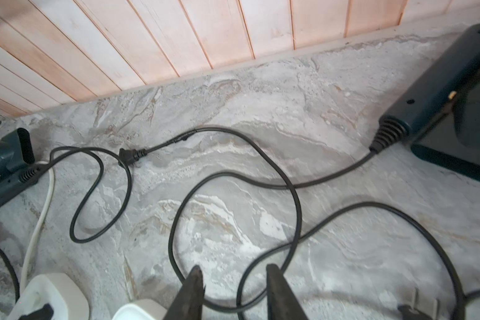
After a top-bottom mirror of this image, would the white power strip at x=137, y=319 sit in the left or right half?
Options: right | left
left
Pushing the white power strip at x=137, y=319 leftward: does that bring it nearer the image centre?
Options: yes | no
no
